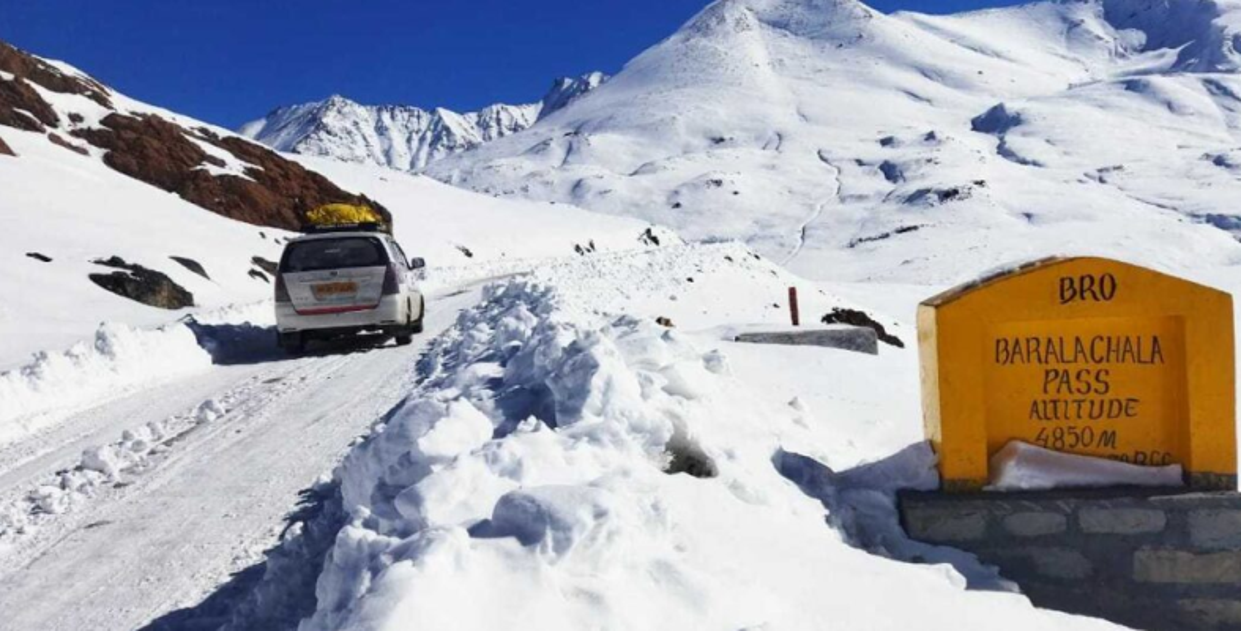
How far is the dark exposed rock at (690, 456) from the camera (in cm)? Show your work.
Edges: (664, 469), (716, 469)
Physical span: about 26.6 cm
Span in the image = 716 - 664 = 52 px
Focal length: about 1000 px
Depth = focal length * physical span / span in the image = 1000 * 26.6 / 52 = 511.5 cm
